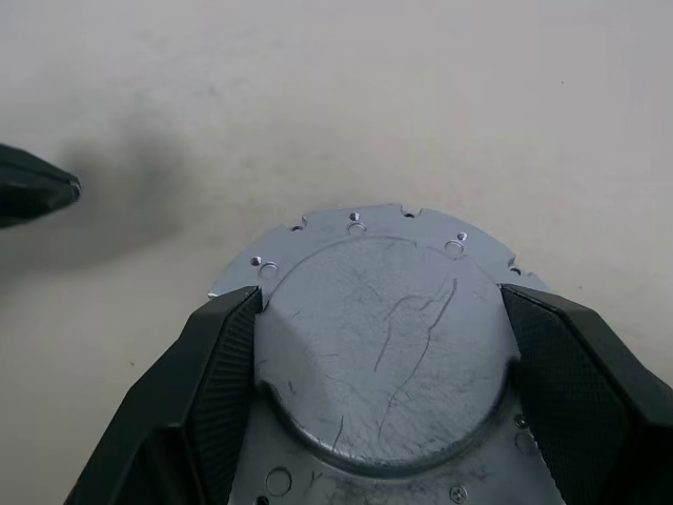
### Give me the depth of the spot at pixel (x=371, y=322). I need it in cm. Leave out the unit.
9.2

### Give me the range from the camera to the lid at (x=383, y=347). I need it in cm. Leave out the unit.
8.9

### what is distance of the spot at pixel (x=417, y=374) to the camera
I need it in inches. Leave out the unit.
3.4

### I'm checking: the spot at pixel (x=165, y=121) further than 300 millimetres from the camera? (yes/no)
no

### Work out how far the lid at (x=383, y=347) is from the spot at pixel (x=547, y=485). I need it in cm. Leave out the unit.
3.9

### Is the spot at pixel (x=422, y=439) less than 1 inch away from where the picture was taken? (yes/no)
no

